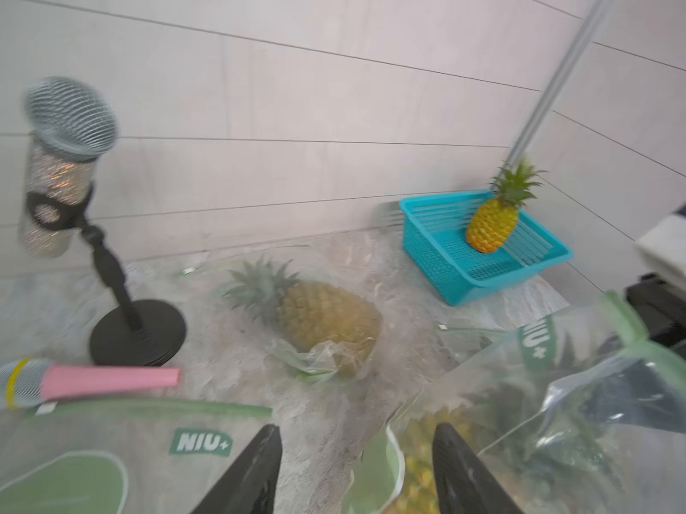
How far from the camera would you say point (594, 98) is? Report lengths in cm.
Approximately 61.4 centimeters.
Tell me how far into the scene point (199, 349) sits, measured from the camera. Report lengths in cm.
Somewhere near 41.9 centimeters.
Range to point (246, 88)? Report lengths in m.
Approximately 0.464 meters.
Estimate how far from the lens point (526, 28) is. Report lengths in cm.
Somewhere near 56.0 centimeters.
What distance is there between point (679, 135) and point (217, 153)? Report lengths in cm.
I get 83.7 centimeters.
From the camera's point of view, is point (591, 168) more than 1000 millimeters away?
no
